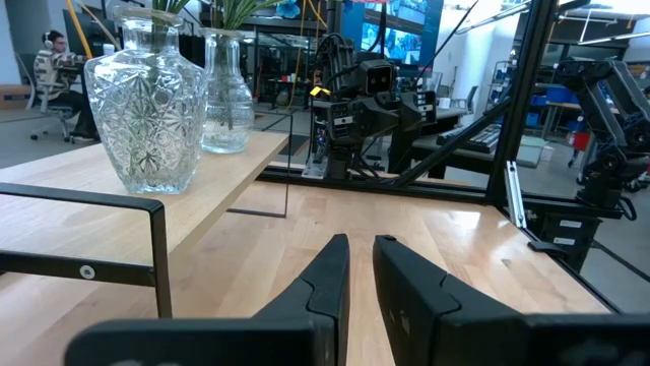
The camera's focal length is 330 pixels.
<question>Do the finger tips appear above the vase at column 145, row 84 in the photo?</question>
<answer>no</answer>
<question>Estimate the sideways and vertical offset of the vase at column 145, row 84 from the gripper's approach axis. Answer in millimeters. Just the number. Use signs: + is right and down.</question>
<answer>-129, -45</answer>
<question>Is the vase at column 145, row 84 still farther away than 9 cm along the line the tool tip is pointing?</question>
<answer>yes</answer>
